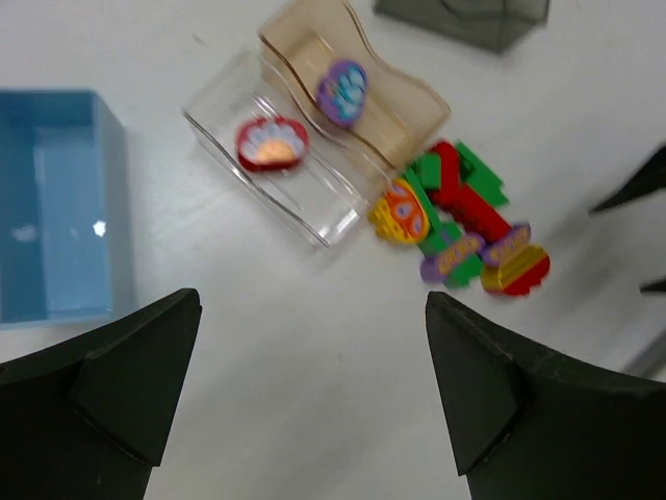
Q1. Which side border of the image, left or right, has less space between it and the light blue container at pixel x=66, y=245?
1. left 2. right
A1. 1

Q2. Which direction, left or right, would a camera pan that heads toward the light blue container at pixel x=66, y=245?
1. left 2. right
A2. 1

